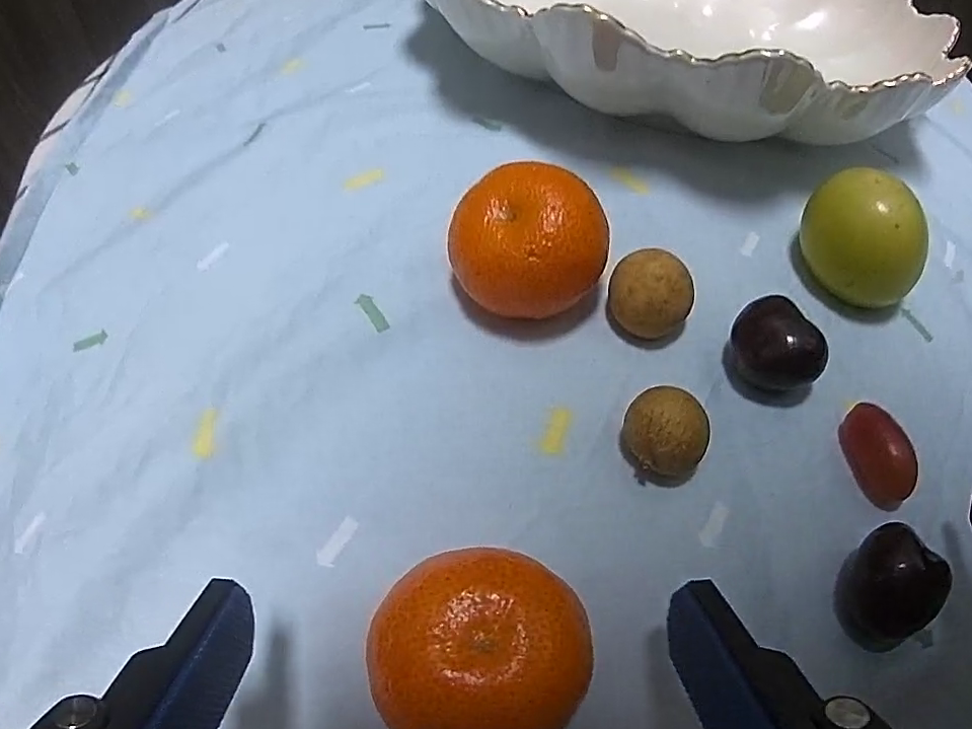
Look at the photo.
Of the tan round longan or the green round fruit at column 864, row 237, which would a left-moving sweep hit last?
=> the tan round longan
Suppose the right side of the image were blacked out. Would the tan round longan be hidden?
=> yes
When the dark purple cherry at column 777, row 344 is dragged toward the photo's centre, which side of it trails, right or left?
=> right
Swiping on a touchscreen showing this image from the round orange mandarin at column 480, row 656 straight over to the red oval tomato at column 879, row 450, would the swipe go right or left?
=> right
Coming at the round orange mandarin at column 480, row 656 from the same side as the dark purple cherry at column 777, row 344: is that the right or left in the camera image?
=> right
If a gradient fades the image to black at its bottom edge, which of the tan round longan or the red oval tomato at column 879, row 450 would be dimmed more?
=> the red oval tomato
